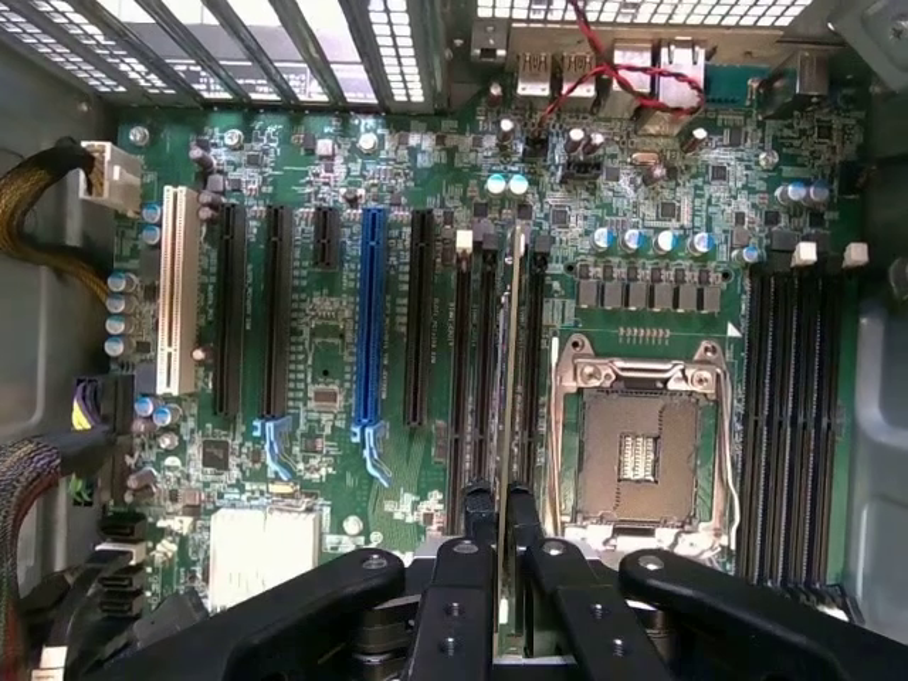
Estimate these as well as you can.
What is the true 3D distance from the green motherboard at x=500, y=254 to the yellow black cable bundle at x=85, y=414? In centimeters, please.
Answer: 17.1 cm
